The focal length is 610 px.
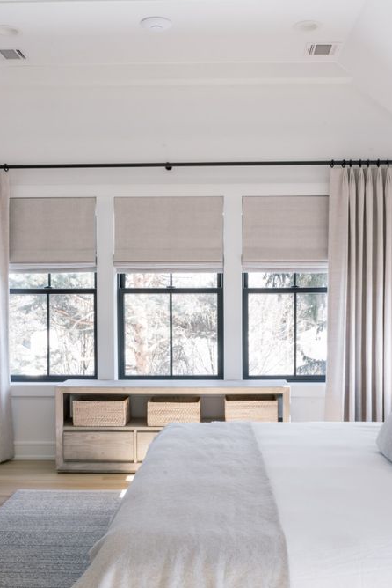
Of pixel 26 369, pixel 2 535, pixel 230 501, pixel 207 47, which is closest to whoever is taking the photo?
pixel 230 501

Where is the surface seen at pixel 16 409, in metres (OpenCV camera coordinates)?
(-1.45, 0.94, 4.89)

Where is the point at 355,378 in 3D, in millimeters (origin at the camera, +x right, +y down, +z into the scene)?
(1206, 642, 4542)

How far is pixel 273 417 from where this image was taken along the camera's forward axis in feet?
14.5

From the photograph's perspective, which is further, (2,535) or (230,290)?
(230,290)

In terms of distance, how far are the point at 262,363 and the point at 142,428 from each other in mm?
1123

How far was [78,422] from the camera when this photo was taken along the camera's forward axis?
4.53 metres

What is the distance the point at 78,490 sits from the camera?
13.4ft

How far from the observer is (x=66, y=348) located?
197 inches

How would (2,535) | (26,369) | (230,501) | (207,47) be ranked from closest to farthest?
(230,501) → (2,535) → (207,47) → (26,369)

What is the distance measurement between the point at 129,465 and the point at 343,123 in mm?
3071

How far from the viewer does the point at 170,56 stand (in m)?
4.41

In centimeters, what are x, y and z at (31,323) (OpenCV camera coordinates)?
(-136, 25, 502)

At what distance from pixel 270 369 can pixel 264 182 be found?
58.6 inches

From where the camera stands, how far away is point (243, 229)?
15.7 ft

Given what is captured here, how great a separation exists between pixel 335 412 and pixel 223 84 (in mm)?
2649

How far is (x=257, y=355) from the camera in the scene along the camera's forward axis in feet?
16.1

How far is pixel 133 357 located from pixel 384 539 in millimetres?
3404

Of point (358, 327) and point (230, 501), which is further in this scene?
point (358, 327)

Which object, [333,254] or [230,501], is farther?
[333,254]

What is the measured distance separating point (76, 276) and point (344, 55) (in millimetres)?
2627

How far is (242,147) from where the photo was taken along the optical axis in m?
4.76

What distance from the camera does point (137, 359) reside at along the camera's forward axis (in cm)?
497
